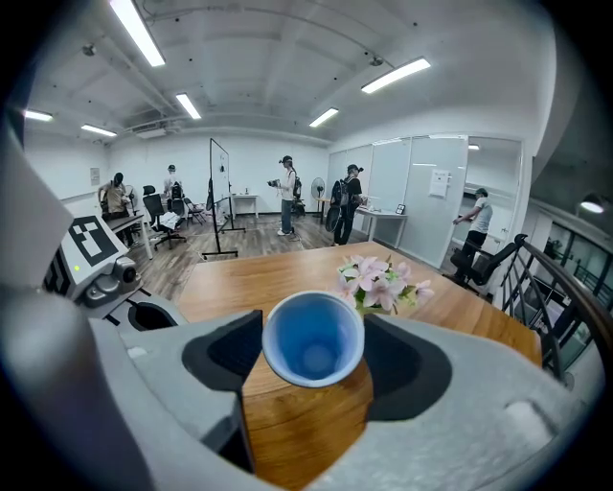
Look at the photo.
the surface at x=333, y=325 compared to the surface at x=255, y=273, nearer ... the surface at x=333, y=325
3D distance between the surface at x=363, y=229 and the surface at x=218, y=275 ... 3.76 meters
shallower of the surface at x=363, y=229 and the surface at x=247, y=175 ... the surface at x=363, y=229
the surface at x=218, y=275 z distance from camera ... 0.49 meters
distance the surface at x=247, y=175 to the surface at x=260, y=190 ... 0.64 meters
real distance the surface at x=333, y=325 to the surface at x=309, y=145 ... 5.88 meters
viewer distance to the surface at x=260, y=190 ... 4.68 meters
depth of the surface at x=309, y=145 ... 4.77 meters
